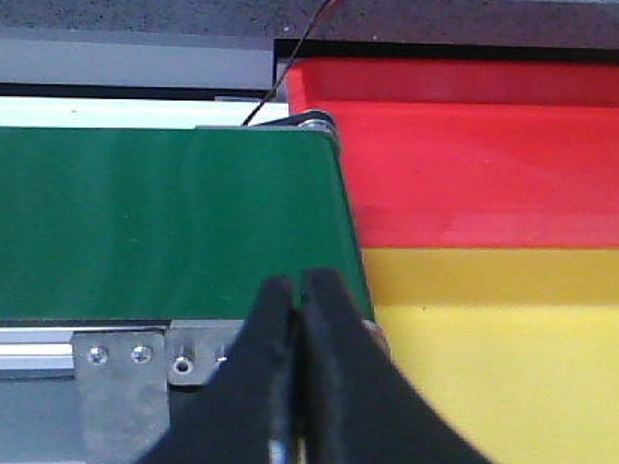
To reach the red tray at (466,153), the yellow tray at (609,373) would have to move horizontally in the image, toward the left.
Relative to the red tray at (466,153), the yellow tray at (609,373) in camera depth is closer.
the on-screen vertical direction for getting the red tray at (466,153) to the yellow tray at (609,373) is down
